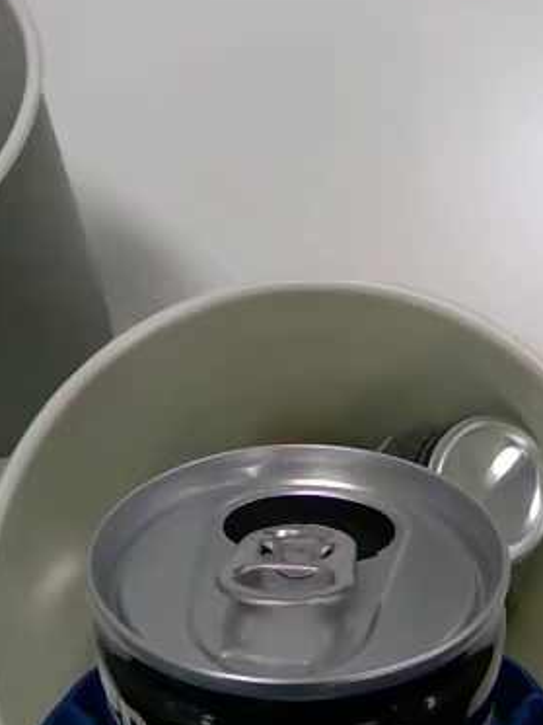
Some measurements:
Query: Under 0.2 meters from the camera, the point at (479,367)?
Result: no
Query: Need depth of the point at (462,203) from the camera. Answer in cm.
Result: Somewhere near 55.0 centimeters.
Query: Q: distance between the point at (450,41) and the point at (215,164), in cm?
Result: I get 21.7 centimeters.
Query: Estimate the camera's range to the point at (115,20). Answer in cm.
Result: Its depth is about 64.6 centimeters.
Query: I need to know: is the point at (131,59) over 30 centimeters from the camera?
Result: yes
